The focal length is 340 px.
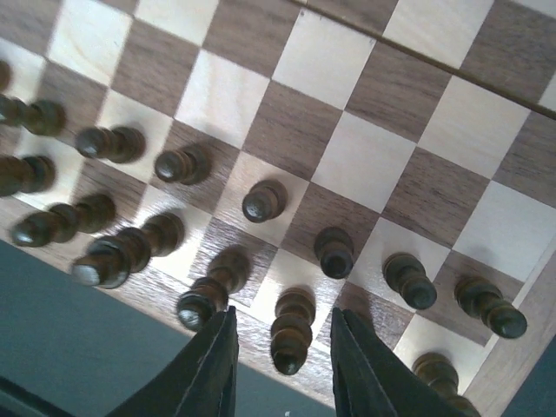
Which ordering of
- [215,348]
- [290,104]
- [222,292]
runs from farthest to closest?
1. [290,104]
2. [222,292]
3. [215,348]

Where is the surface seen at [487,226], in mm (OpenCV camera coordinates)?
(82, 6, 129)

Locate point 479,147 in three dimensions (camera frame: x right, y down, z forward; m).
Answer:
(0.076, -0.023, 0.126)

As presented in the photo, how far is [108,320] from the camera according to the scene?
18.1 cm

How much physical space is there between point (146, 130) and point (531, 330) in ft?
0.571

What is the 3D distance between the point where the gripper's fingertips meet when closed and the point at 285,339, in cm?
1.7

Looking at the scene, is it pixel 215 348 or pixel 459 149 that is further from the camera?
pixel 459 149

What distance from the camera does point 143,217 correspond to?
146 millimetres

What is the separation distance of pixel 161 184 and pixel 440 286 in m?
0.121

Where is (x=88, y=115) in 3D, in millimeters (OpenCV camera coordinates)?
(-79, -40, 143)

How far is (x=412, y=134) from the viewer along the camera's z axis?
0.420 ft

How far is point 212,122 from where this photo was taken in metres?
0.137

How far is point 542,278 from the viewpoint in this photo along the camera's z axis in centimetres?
12.9

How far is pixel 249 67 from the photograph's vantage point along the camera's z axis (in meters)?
0.132

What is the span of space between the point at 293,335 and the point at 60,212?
0.092 meters

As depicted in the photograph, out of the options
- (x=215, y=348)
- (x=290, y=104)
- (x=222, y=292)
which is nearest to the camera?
(x=215, y=348)

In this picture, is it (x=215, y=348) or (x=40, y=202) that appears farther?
(x=40, y=202)

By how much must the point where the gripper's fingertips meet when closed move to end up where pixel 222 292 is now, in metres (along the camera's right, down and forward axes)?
(-0.020, -0.006, 0.015)

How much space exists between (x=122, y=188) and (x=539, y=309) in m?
0.176

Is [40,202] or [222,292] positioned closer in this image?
[222,292]

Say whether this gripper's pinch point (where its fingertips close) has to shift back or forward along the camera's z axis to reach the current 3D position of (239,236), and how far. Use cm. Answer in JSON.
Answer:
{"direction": "forward", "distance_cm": 4.7}

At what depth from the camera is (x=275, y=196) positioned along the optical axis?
120 millimetres

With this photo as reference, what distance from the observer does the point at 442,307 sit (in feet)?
0.444

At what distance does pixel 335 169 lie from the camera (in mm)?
133

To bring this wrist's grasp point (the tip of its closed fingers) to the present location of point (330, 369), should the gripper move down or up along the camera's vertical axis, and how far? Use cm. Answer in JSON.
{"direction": "down", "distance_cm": 3.5}

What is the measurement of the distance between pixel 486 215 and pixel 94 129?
147 millimetres
